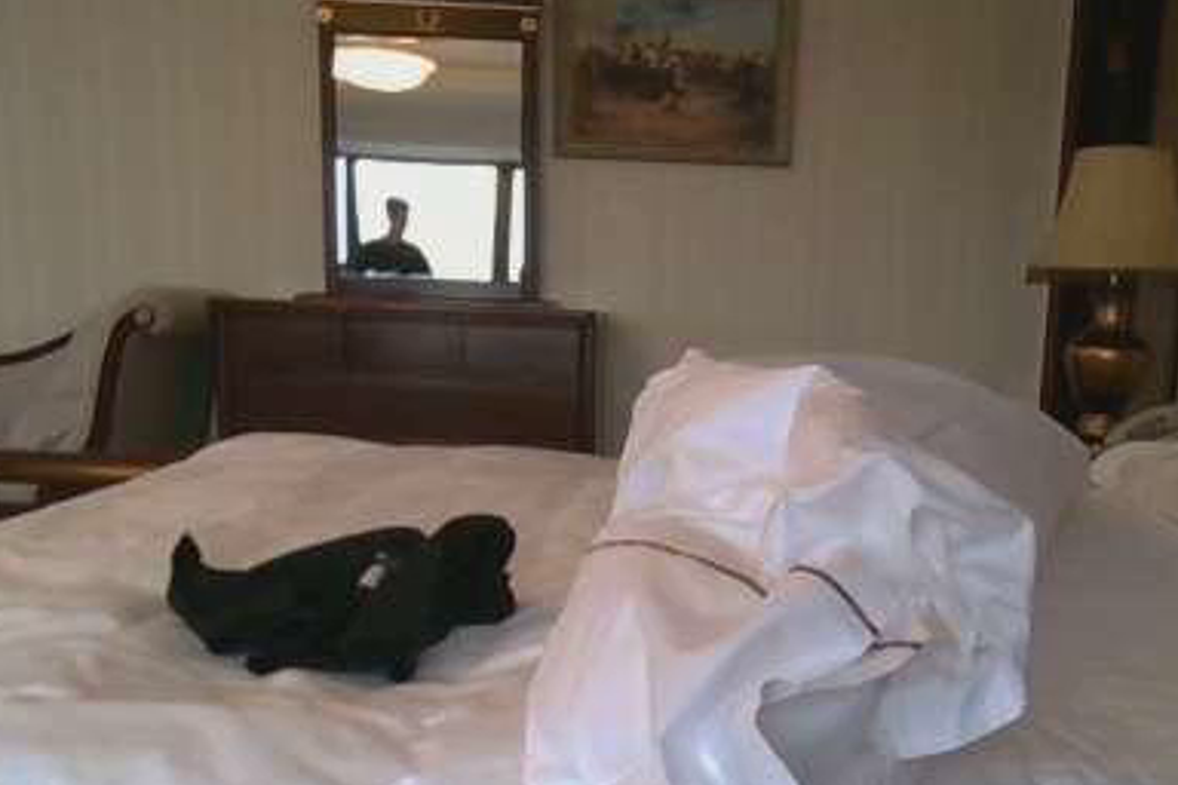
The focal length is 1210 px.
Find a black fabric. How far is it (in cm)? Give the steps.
Position in the image: (366, 602)
Opposite edges: (180, 614), (510, 592)
Apparent span = sqrt((510 - 180)^2 + (614 - 592)^2) = 331 px
Physical span ≈ 27.0 cm
Distance from the camera = focal length * physical span / apparent span = 1210 * 27.0 / 331 = 98.7 cm
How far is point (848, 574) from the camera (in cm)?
67.1
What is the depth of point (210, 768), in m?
0.73
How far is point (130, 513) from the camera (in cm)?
148.9
